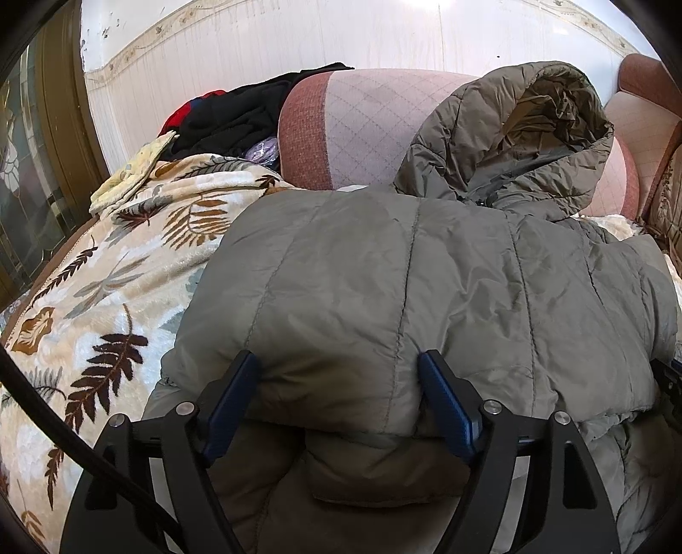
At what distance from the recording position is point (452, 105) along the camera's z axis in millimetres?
209

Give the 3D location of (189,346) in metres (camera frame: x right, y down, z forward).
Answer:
(-0.081, 0.033, 0.123)

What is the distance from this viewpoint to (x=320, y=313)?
11.4 centimetres

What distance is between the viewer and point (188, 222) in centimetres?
33.4

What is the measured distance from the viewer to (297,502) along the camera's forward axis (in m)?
0.09

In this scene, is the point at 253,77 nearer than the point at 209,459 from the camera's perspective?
No

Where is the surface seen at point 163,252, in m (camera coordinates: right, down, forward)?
(-0.236, -0.044, 0.295)

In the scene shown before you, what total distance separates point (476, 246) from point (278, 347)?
121mm

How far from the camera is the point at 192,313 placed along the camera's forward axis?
0.14m

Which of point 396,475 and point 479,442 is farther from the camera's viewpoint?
point 396,475

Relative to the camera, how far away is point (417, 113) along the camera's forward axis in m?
0.33

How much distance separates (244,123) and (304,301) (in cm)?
53.2

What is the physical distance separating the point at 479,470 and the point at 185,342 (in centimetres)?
14.4

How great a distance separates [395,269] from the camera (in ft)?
0.43

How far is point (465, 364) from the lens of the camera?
3.96 inches

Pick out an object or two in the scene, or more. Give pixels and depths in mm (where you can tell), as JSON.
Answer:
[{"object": "pale yellow cloth", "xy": [132, 171], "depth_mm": 470}, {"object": "white wall", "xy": [264, 56]}, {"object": "olive-grey puffer jacket", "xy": [384, 281], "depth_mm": 126}, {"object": "cream blanket", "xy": [98, 298]}]

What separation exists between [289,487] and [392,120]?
43.6cm

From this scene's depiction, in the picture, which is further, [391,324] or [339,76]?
[339,76]
